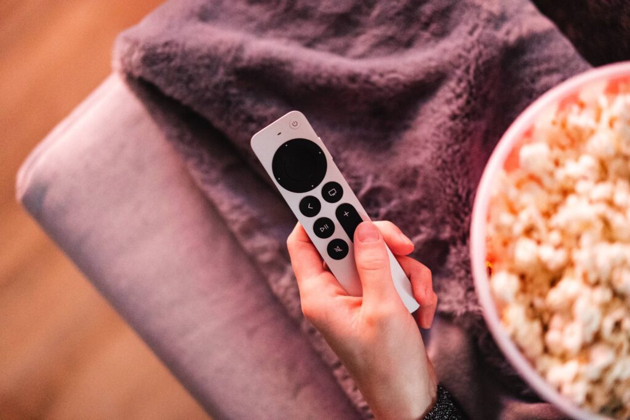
Operator: I'm wondering whether the black touchpad located at (299,165) is less wide than 0.016m.
Robot: no
Operator: Actual length of the white remote control located at (319,198), please. No need to be exact.
Robot: approximately 0.13m
Operator: What distance is there between the white remote control located at (319,198) and the black touchpad located at (299,165)? No need to be exact.
Robot: approximately 0.02m
Operator: Estimate the white remote control located at (319,198)'s real width, not how big it looks in the image. No need to be exact.
Robot: approximately 0.03m
